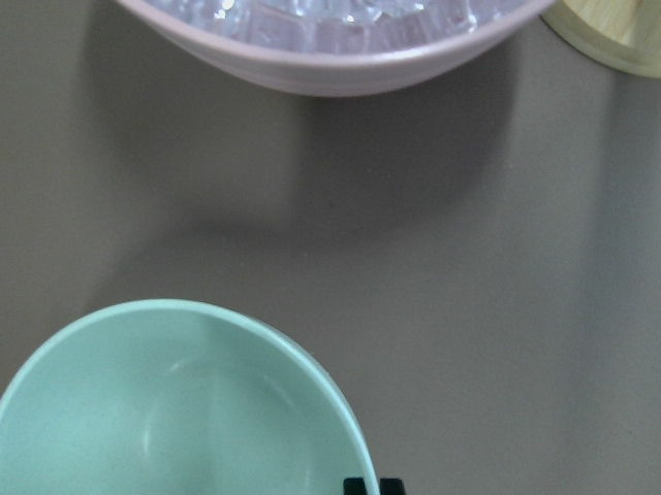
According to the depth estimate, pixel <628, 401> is 21.5 cm from the camera.
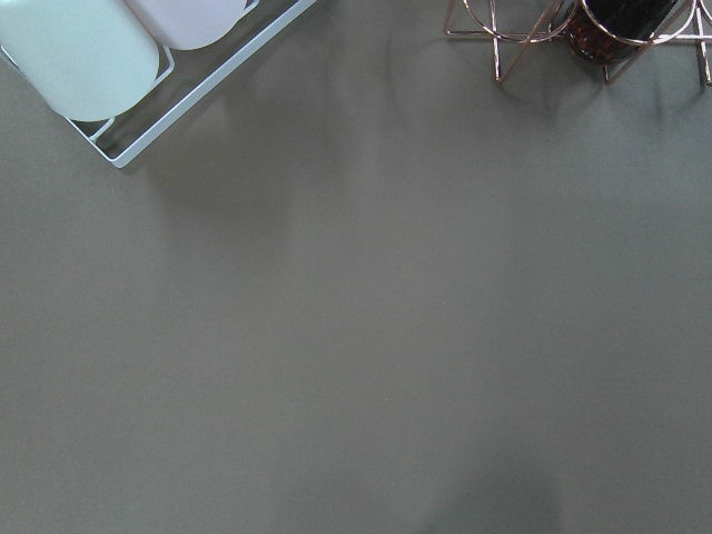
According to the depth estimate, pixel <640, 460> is 37.5 cm from the camera.
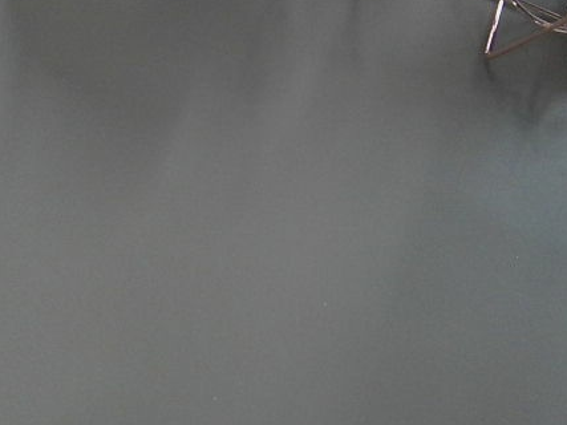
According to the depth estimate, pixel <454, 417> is 37.8 cm from the camera.
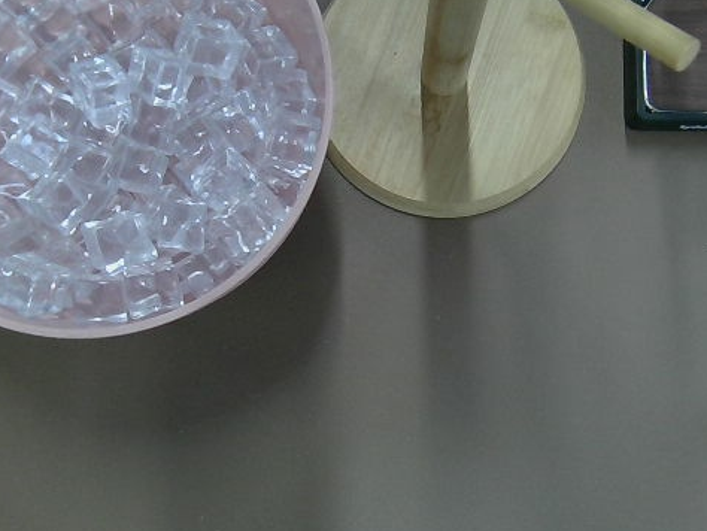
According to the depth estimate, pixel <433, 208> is 36.7 cm from the camera.
